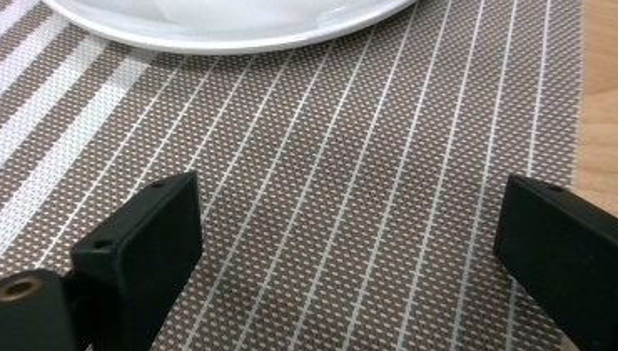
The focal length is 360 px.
camera range to the placemat at column 359, row 194 (metres) ... 0.111
point column 121, row 264 range from camera (metres) ... 0.061
far object point column 451, row 233 vs the plate at column 234, row 15 ... plate at column 234, row 15
depth to point column 613, row 76 (metres) ... 0.130
viewer distance to point column 142, row 114 (metres) ... 0.129
Distance (the plate at column 234, row 15, the placemat at column 359, row 194) (metres) ... 0.089
